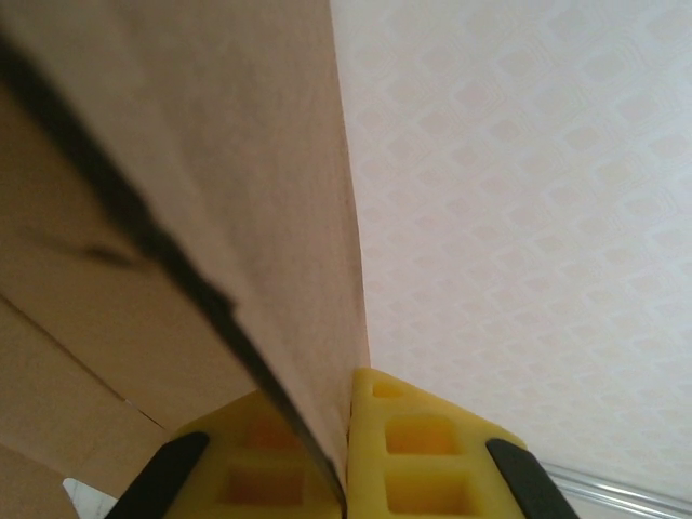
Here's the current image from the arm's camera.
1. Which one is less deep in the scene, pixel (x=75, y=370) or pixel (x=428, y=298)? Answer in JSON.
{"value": "pixel (x=75, y=370)"}
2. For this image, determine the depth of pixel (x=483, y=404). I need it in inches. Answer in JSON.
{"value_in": 28.1}
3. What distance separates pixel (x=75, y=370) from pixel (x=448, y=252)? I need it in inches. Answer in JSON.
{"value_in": 16.9}
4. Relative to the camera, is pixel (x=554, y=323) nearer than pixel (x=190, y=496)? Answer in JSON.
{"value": false}
